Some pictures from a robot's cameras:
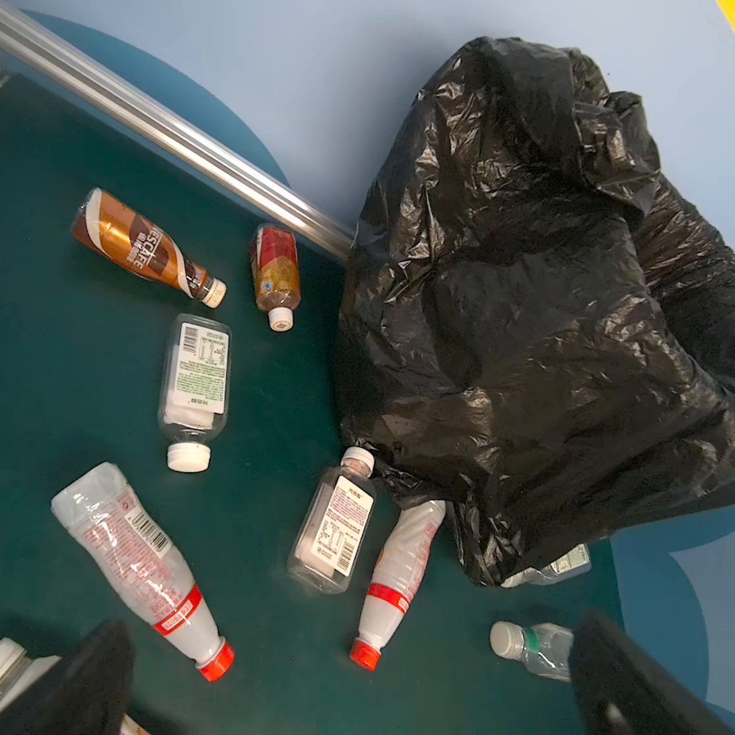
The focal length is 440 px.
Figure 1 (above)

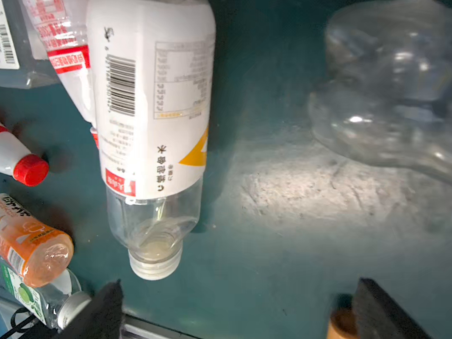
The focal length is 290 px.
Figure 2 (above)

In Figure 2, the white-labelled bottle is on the left.
